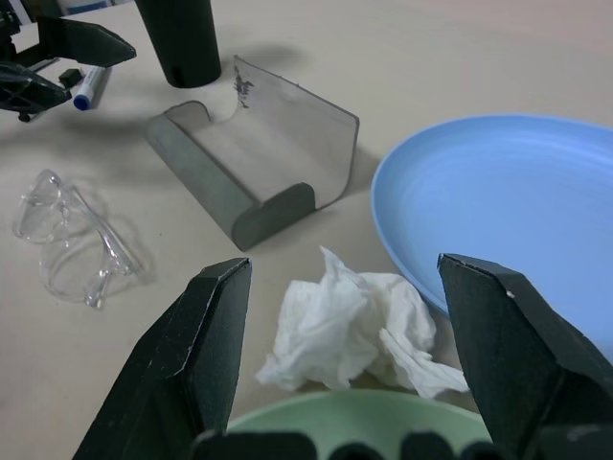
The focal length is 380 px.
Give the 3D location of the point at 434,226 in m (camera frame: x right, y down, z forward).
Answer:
(0.075, -0.002, 0.213)

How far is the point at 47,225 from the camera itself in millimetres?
243

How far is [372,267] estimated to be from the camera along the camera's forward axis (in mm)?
200

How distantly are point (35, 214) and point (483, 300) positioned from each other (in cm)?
27.9

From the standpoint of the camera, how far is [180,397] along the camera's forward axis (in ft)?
0.200

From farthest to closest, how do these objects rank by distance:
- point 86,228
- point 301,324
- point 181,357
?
point 86,228 → point 301,324 → point 181,357

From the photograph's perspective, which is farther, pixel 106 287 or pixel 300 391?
pixel 106 287

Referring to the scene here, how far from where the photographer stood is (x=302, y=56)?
40.7cm

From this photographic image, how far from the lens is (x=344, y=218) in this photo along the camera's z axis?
22.7 cm

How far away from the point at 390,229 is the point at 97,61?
0.801ft

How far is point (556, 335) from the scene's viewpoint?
0.207 feet

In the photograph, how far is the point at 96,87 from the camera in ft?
1.286

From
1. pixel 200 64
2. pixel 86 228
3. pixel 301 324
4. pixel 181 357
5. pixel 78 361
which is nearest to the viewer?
pixel 181 357

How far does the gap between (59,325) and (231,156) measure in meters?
0.156

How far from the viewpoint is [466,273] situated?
8.7 centimetres

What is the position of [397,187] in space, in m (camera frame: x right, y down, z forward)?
(0.057, -0.025, 0.225)

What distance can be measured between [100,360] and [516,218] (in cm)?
23.2

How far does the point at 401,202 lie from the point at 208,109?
20.7cm

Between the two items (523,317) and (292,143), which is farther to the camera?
(292,143)

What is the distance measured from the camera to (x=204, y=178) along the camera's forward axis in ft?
0.758

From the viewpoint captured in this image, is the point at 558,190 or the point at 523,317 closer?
the point at 523,317

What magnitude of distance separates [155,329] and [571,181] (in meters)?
0.255

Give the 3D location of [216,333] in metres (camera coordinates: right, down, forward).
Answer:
(-0.016, 0.020, 0.072)
